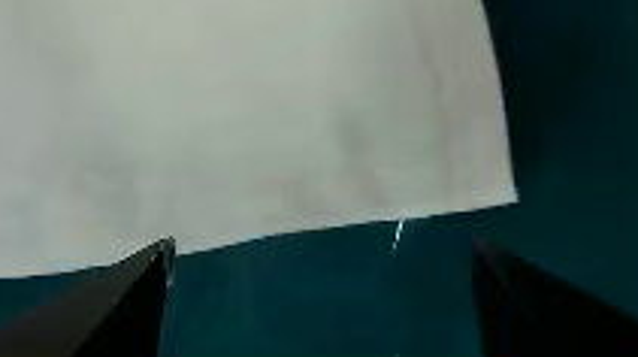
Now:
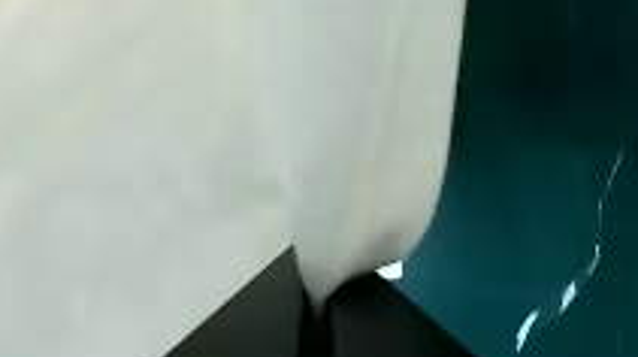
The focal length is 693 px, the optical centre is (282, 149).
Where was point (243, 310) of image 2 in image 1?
on the gripper
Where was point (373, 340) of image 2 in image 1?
on the gripper
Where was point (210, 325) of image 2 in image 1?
on the gripper
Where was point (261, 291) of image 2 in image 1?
on the gripper
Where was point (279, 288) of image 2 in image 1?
on the gripper
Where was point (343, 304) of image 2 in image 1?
on the gripper
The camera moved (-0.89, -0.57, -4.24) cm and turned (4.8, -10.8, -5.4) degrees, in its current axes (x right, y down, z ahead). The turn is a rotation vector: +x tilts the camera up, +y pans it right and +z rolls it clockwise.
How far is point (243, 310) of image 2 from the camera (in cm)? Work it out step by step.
Same point in image 1: it moves with the camera, so can't triangulate
Estimated depth: about 12.4 cm
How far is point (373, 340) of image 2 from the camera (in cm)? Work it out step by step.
Same point in image 1: it moves with the camera, so can't triangulate
Estimated depth: about 11.2 cm
